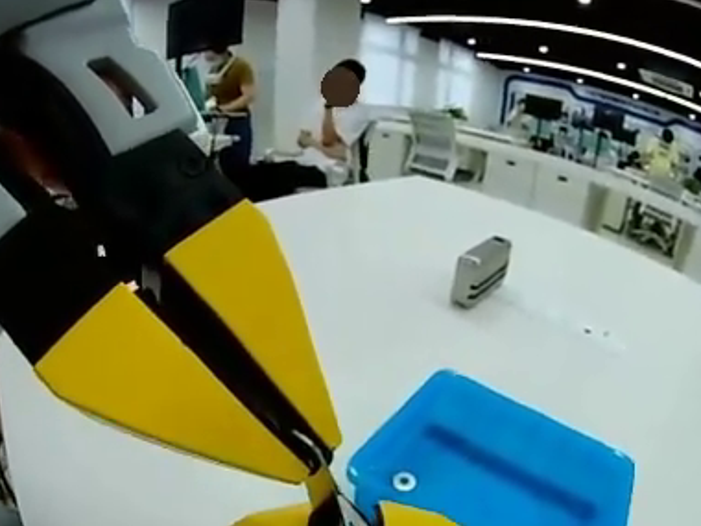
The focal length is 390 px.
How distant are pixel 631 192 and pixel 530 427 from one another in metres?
2.73

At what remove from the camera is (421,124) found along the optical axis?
9.330 feet

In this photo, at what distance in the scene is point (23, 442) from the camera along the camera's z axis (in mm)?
217

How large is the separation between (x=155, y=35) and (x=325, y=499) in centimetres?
453.6

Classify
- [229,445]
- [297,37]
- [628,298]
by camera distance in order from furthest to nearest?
[297,37] → [628,298] → [229,445]

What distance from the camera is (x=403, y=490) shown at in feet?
0.75

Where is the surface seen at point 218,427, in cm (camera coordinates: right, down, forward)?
(-2.1, 2.5, 5.4)

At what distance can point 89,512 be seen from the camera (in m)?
0.18

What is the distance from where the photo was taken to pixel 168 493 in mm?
210

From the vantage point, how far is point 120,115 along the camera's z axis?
6.8cm

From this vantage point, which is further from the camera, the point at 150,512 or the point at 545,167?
the point at 545,167

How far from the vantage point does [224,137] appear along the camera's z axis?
215.5 centimetres

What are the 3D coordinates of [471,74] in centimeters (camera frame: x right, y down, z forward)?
(193.6, -310.0, 559.5)

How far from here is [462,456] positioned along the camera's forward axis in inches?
10.14

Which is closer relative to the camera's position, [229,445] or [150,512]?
[229,445]

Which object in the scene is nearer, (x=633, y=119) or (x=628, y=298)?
(x=628, y=298)

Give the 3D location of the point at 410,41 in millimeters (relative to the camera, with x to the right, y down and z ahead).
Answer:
(853, -3201, 4899)

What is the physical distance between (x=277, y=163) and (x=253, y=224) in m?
2.18

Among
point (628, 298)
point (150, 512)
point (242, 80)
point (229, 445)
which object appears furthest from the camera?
point (242, 80)

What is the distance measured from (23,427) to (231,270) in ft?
1.13

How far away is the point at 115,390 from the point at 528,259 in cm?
69.1

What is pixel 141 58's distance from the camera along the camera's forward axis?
0.249 ft

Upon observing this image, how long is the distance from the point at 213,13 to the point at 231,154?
99.1 cm
